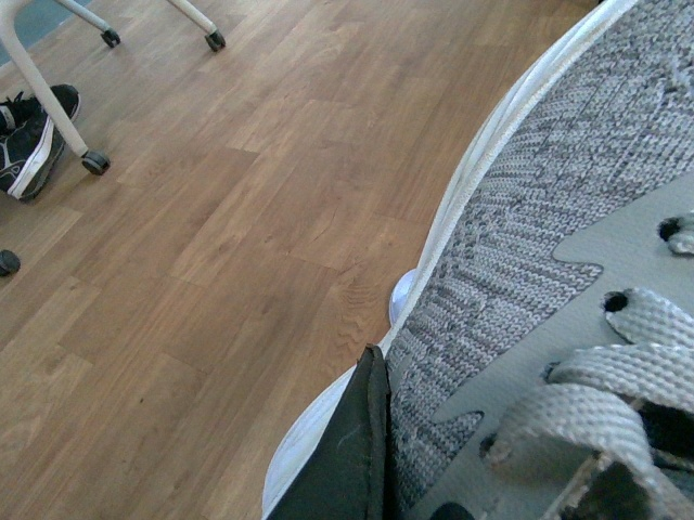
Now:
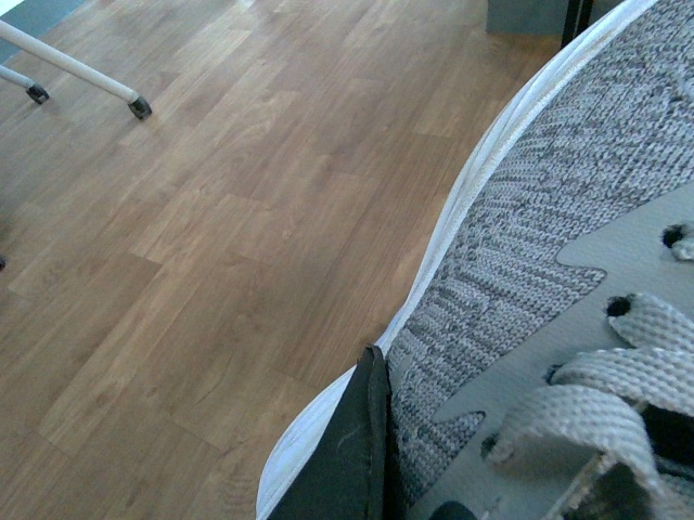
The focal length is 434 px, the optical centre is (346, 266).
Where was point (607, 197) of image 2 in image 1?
[603, 191]
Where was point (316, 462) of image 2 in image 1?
on the gripper
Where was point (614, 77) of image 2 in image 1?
[608, 69]
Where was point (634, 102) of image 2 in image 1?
[629, 94]
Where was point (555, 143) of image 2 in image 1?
[550, 138]
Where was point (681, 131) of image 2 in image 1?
[676, 123]
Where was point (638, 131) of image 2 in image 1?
[632, 124]
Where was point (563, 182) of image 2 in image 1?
[558, 177]
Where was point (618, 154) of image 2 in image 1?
[613, 147]
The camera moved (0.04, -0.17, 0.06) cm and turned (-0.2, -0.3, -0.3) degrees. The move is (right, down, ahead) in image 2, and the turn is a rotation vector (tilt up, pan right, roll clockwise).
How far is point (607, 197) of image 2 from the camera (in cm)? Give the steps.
In image 1: (603, 191)
Lens distortion: small
Without the rotation = (603, 191) rotated by (0.2, 0.3, 0.3) degrees = (607, 191)
Parallax in y = 191 - 197 = -6 px, too small to triangulate
Depth: about 7.5 cm
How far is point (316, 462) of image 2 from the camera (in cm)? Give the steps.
In image 1: it moves with the camera, so can't triangulate
Depth: about 6.3 cm
